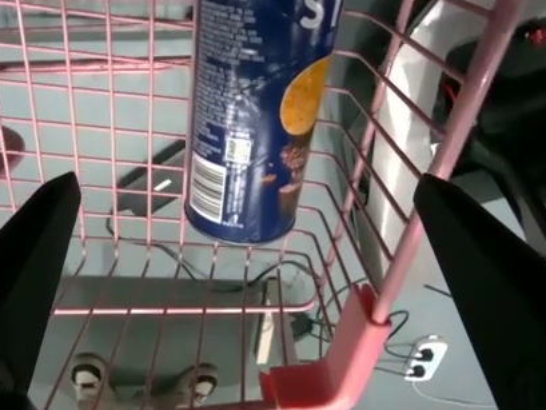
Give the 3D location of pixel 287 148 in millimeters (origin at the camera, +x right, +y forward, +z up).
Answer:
(7, 212, 27)

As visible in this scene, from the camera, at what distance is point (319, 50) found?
0.189 meters

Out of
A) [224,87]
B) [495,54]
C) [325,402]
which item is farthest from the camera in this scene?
[325,402]

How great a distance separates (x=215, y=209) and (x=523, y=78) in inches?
25.15

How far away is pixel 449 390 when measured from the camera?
5.062 ft

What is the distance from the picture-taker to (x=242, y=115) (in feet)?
0.648

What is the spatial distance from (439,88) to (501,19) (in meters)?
0.579

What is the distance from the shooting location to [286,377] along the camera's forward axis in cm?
27.4

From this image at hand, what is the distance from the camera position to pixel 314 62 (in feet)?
0.627

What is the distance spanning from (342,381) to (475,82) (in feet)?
0.587

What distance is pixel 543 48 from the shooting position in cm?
66.4

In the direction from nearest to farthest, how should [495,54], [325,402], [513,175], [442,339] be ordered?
[495,54], [325,402], [513,175], [442,339]

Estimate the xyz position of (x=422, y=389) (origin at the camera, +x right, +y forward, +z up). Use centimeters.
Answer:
(49.7, 151.9, -61.9)

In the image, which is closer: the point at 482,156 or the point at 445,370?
the point at 482,156

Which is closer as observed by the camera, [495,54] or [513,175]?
[495,54]

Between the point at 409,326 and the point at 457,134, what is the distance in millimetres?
1254

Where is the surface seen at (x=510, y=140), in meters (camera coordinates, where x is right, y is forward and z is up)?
(0.371, 0.728, 0.102)

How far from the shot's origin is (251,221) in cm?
23.2

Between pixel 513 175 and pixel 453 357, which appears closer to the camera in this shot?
pixel 513 175

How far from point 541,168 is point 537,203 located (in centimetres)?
5.8

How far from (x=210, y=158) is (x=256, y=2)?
0.252 ft

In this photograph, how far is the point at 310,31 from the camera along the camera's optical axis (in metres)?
0.180

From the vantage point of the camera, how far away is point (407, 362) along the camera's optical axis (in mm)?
1407
